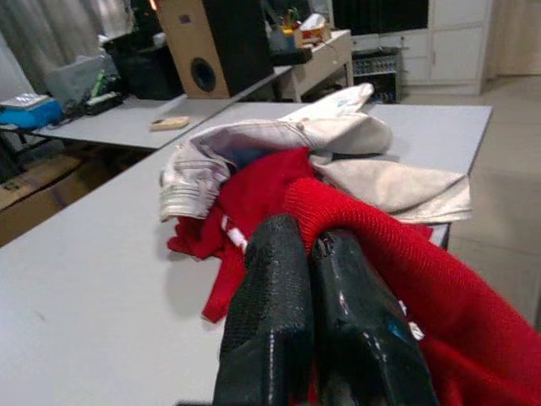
From the camera's viewpoint, the farther of the point at (309, 112) and the point at (252, 239) is the point at (309, 112).
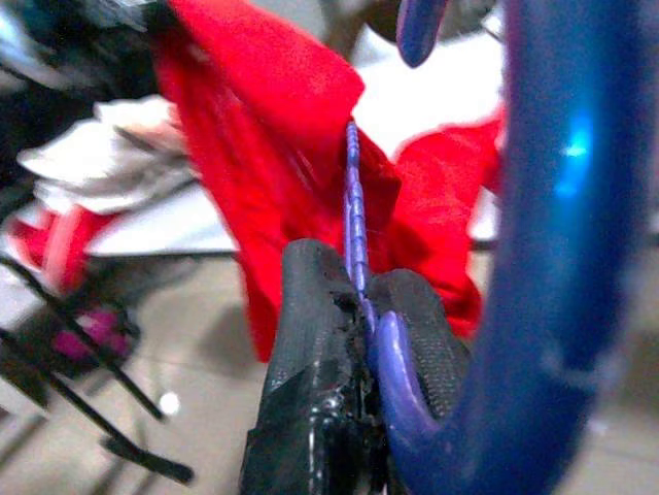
From the camera's viewpoint, the farther of the point at (143, 471) and the point at (477, 80) is the point at (143, 471).
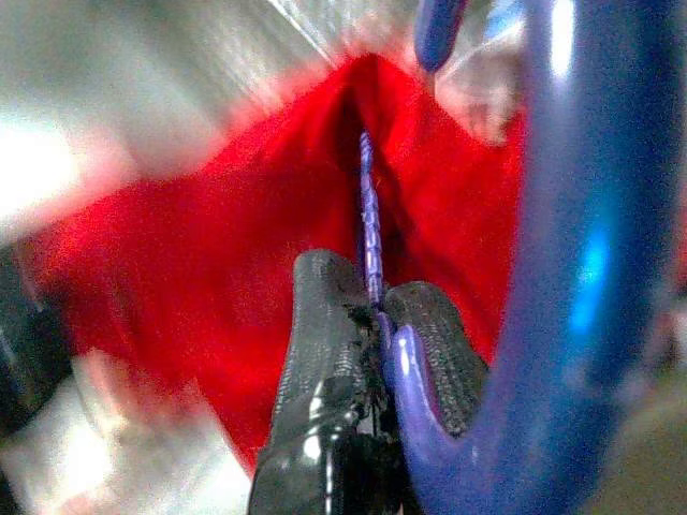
From the camera's viewpoint, the farther of the point at (620, 74) and the point at (430, 314) is the point at (430, 314).
